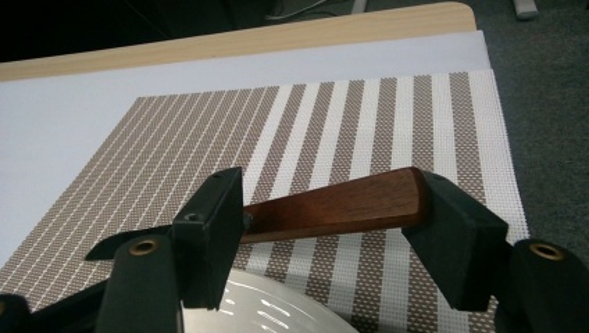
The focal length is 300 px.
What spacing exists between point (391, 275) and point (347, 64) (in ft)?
0.556

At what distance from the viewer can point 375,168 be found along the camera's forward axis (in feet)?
0.576

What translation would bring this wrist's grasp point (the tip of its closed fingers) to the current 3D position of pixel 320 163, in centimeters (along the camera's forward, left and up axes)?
(7.7, -0.8, 0.9)

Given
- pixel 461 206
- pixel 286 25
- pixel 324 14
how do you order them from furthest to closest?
pixel 324 14
pixel 286 25
pixel 461 206

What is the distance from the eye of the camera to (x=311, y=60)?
261 mm

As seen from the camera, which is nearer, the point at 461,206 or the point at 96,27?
the point at 461,206

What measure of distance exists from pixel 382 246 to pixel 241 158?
11.0 cm

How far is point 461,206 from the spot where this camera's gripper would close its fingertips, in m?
0.051

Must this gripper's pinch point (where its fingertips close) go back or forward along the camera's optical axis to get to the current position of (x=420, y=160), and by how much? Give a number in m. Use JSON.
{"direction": "forward", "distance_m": 0.059}

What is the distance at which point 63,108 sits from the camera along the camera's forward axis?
12.81 inches

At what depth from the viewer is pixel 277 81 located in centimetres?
25.4

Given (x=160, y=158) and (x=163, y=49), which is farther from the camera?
(x=163, y=49)

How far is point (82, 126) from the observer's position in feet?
0.955

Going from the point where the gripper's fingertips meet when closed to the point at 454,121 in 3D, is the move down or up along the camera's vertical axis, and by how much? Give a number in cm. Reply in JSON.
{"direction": "up", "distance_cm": 3.4}

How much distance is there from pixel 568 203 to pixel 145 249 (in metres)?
1.105

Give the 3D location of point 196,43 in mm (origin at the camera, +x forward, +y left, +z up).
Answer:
(386, 125, 158)

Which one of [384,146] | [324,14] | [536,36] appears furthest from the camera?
[324,14]

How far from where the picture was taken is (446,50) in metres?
0.224

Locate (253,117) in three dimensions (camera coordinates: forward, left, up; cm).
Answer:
(23.3, 3.1, 3.8)

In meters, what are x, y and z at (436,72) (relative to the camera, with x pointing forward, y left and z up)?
(0.212, -0.101, 0.066)

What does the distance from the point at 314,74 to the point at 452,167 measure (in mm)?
132

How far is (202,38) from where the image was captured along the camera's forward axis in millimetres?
393

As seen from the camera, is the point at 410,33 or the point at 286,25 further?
the point at 286,25

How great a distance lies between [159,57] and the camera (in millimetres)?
388

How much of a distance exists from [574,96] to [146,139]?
135.4 cm

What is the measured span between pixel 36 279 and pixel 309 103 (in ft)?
0.700

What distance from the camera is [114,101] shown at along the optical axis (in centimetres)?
30.5
